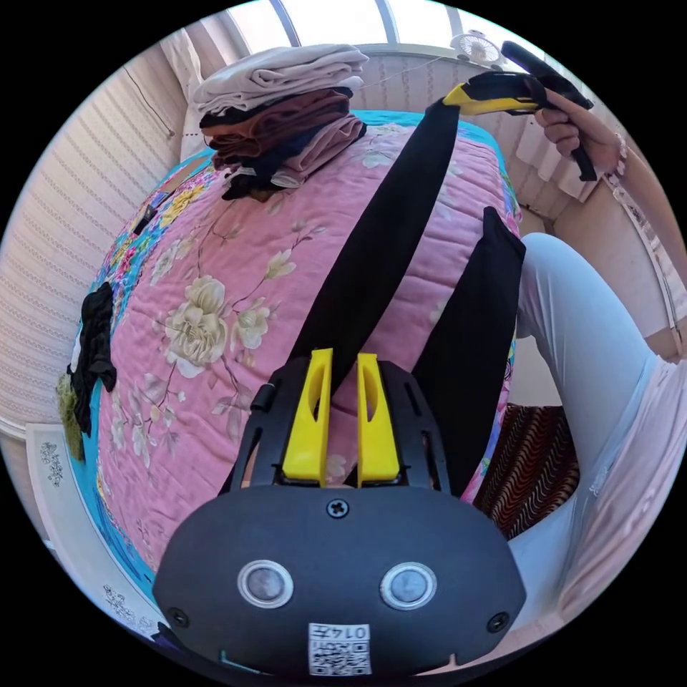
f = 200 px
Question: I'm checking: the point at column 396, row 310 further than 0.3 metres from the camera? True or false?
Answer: False.

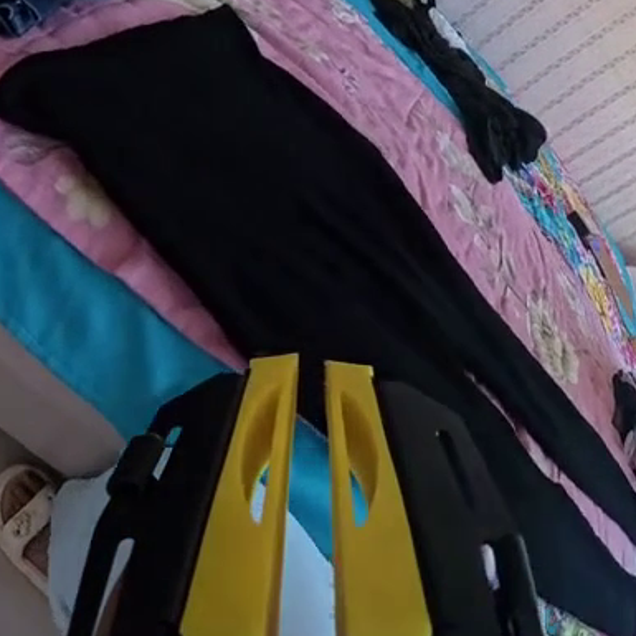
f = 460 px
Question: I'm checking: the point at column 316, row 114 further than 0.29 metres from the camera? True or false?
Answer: True.

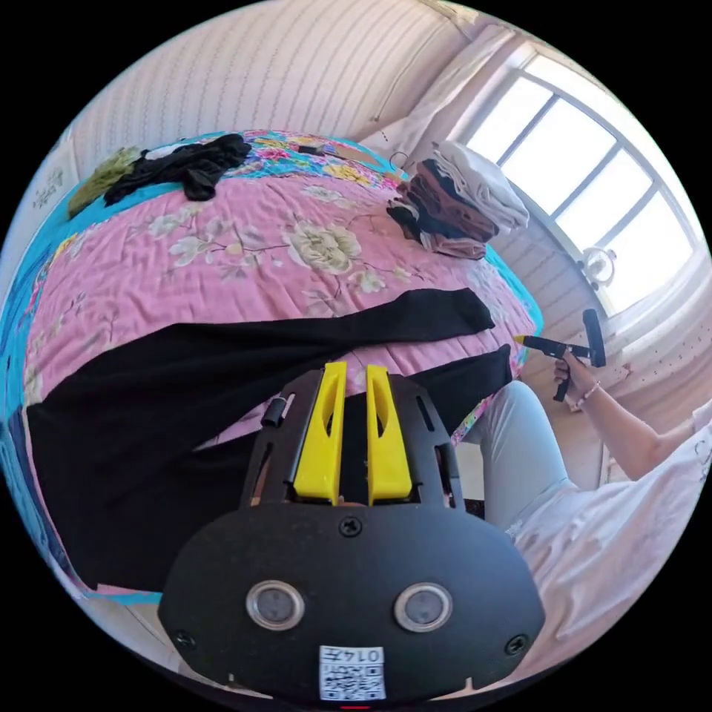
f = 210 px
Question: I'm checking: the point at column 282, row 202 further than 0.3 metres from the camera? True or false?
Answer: True.

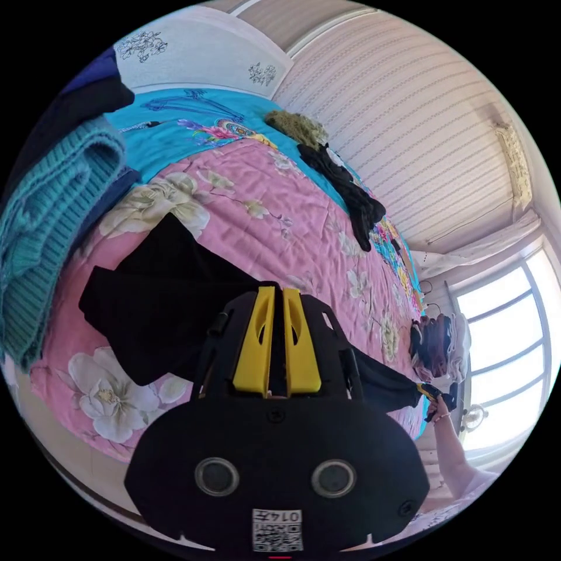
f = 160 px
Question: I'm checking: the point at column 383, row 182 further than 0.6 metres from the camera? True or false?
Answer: True.

